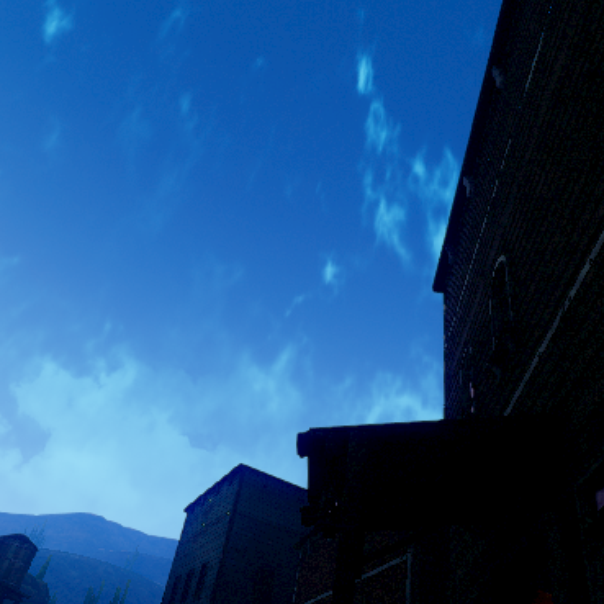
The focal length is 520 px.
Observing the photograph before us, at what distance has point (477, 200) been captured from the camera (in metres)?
10.5

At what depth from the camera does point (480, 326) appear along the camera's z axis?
348 inches

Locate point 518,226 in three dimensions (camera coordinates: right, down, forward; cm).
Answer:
(281, -95, 738)

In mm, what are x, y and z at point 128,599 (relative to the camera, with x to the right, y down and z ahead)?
(-25266, 43577, 70503)

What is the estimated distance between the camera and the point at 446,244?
1256 cm

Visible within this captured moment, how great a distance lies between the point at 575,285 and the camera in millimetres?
5085

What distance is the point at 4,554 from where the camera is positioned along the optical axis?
2995cm

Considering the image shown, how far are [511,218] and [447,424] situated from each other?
3.80 m

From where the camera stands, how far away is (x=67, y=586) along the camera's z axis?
6941cm

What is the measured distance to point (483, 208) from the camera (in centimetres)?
982

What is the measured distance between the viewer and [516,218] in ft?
24.6

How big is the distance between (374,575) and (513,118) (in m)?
9.75

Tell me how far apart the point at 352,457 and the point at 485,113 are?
7.94m

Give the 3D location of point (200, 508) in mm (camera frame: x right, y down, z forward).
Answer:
(-5363, 10938, 26379)

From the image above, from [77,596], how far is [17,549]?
47961mm

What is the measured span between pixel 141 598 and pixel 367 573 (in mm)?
75085

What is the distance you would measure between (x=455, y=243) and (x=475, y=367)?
441 centimetres

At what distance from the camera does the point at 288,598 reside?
20.6m
